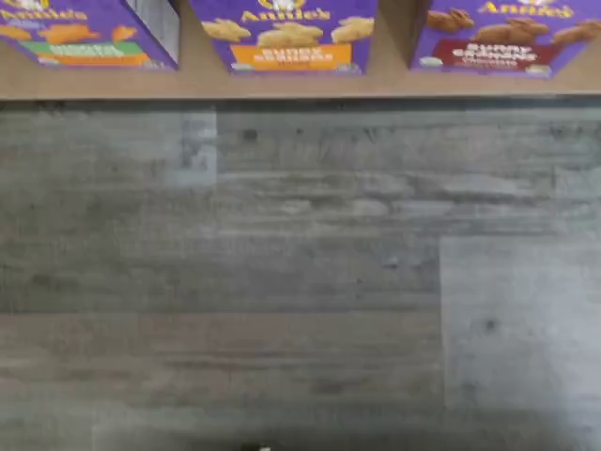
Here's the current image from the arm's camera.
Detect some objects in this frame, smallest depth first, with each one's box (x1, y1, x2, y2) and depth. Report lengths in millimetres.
purple snack box: [411, 0, 601, 78]; 467 mm
purple snack box: [191, 0, 378, 74]; 469 mm
purple snack box: [0, 0, 179, 70]; 479 mm

